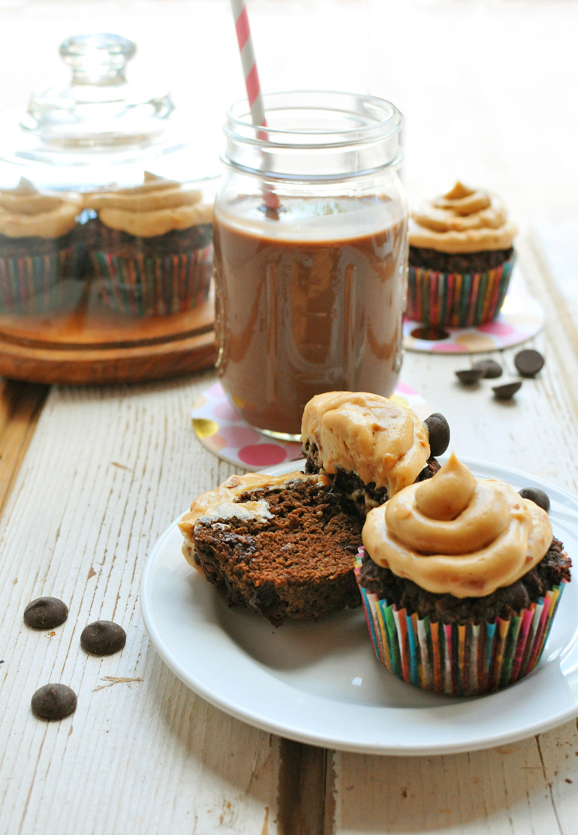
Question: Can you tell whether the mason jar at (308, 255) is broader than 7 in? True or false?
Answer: False

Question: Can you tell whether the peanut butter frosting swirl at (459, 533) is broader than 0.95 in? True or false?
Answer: True

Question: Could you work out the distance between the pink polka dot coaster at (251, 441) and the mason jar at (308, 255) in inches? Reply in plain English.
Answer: Roughly 3.6 in.

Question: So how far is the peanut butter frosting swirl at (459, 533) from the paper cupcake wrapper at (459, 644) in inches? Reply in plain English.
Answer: Around 1.3 in.

